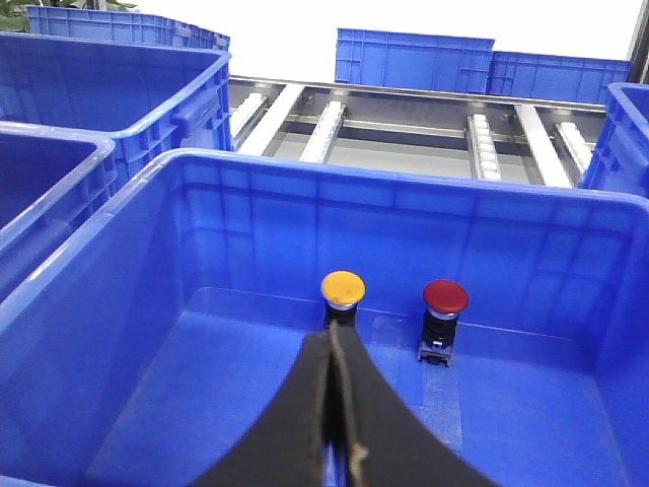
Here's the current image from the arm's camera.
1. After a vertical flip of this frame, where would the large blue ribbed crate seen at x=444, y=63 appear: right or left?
right
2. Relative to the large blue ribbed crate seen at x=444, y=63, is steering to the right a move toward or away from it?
toward
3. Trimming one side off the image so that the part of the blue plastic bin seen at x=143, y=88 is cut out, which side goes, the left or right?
left
